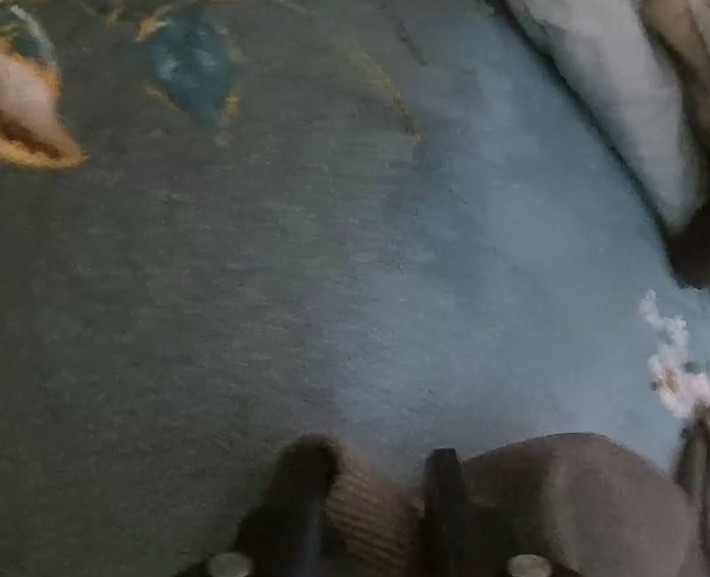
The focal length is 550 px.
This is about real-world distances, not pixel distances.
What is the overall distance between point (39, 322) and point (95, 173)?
0.146 feet

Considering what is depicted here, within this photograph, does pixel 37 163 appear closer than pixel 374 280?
Yes

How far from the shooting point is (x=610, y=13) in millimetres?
283

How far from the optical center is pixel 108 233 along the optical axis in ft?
0.438

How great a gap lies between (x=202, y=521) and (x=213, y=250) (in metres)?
0.073

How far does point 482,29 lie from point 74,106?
0.781 feet

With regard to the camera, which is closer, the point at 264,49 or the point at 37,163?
the point at 37,163

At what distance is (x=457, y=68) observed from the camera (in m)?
0.260

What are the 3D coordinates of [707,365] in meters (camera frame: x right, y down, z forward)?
(0.286, 0.059, 0.375)

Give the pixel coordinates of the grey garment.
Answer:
(557, 492)

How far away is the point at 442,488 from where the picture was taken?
4.09 inches

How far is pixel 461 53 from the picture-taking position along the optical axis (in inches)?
10.51

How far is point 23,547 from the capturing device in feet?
0.313

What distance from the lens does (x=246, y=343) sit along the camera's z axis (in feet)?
0.488

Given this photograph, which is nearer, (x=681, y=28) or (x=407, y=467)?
(x=407, y=467)

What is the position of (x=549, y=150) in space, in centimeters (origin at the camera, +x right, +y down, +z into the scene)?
(11.1, -8.0, 29.4)

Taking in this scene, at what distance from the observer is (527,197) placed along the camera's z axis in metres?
0.263

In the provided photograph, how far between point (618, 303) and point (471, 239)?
0.133 meters
